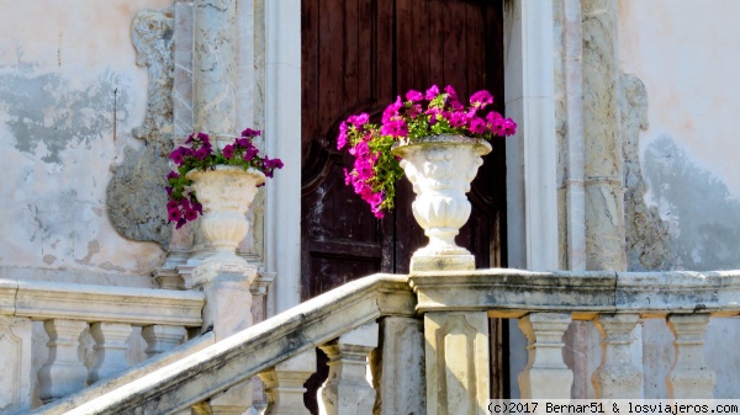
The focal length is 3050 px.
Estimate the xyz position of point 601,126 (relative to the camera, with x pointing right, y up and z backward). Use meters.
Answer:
(1.49, 0.52, -19.64)

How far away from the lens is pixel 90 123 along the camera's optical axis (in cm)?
1681

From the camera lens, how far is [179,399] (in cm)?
1116

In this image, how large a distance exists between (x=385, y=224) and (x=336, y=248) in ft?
2.10

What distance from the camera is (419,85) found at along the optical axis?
63.8 feet

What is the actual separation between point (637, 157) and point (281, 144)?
3.38 m

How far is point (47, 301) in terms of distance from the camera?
43.6 feet

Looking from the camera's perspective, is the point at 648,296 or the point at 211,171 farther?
the point at 211,171

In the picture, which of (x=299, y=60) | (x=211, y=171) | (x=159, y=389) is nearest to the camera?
(x=159, y=389)

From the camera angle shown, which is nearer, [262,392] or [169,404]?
[169,404]

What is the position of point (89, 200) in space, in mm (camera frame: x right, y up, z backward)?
(-1532, 40, -16641)

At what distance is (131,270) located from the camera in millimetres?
16766

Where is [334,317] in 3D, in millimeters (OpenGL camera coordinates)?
(-138, -430, -11945)

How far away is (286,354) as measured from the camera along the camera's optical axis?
11.6 metres

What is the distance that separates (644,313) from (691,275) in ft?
0.90

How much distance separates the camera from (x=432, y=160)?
1266cm

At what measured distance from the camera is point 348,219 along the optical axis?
18.6m

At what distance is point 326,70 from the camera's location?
18.7 meters

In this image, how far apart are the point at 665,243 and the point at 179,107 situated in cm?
426

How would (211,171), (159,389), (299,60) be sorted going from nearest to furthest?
1. (159,389)
2. (211,171)
3. (299,60)

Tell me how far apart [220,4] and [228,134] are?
31.1 inches

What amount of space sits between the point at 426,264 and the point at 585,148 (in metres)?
7.24

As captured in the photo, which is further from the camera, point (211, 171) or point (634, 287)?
point (211, 171)
